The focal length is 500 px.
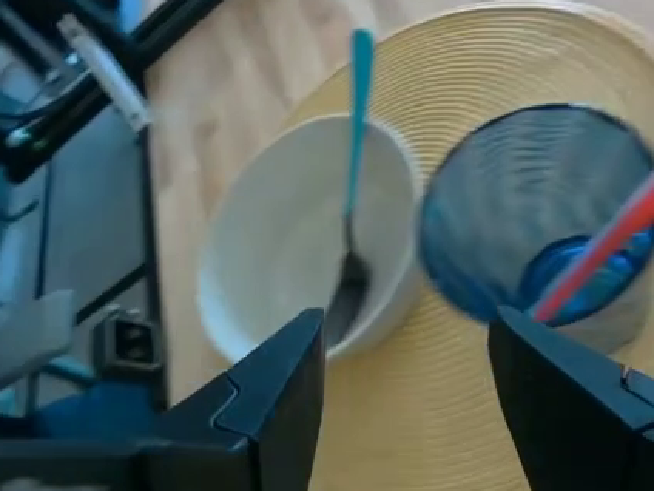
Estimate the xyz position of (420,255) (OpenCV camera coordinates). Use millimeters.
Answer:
(37, 4, 194)

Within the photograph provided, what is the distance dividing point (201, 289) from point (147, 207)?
247 millimetres

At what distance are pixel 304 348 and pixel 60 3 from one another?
0.674m

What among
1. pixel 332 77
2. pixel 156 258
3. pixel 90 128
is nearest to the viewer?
pixel 332 77

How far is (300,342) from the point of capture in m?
0.087

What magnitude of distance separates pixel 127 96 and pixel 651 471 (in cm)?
67.5

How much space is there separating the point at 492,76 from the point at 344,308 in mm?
194

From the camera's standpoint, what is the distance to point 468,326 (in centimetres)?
28.9

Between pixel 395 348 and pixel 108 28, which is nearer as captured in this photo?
pixel 395 348

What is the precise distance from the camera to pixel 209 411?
65 mm

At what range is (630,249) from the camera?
0.500 feet

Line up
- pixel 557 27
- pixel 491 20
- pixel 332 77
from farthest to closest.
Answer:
pixel 332 77 > pixel 491 20 > pixel 557 27

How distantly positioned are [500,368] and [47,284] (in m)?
2.665

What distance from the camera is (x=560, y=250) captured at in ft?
0.848

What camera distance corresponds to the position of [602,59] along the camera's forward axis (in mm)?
301

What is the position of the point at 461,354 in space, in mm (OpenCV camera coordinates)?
(79, 63, 285)

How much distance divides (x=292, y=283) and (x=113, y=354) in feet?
0.499

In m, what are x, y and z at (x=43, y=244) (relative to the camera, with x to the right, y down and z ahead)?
(-1.386, -0.003, 2.590)

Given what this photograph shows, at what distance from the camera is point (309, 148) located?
1.161 ft

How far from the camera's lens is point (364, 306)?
0.334 metres

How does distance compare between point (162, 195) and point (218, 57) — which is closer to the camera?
point (162, 195)

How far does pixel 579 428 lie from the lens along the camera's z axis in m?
0.069
